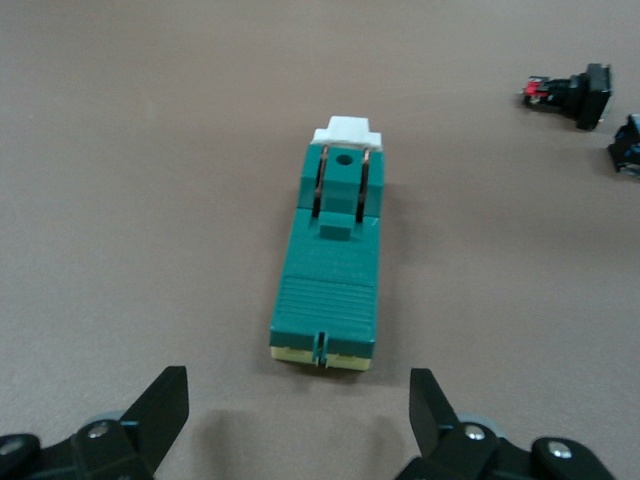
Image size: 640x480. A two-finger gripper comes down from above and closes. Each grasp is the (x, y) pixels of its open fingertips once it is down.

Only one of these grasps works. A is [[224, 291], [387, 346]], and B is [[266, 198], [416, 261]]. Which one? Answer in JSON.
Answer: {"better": "B", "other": "off_balance"}

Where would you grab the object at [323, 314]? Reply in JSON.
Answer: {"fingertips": [[273, 227], [397, 242]]}

